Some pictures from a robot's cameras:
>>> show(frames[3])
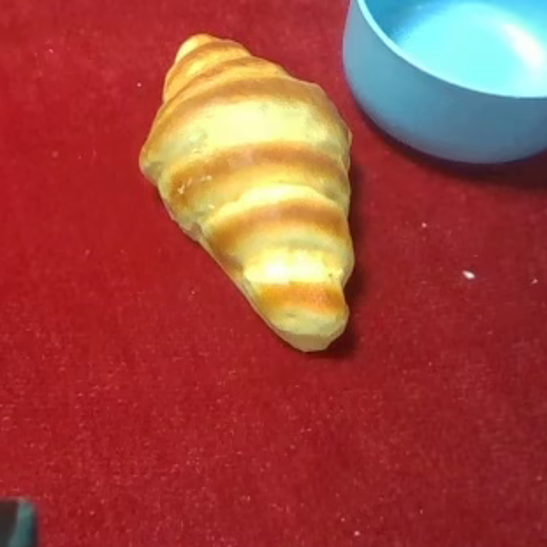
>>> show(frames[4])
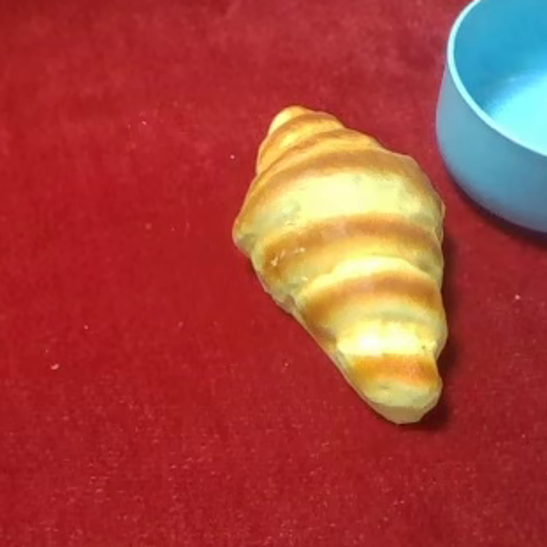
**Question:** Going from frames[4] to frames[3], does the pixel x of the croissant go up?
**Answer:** No

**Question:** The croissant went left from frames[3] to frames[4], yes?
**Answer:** No

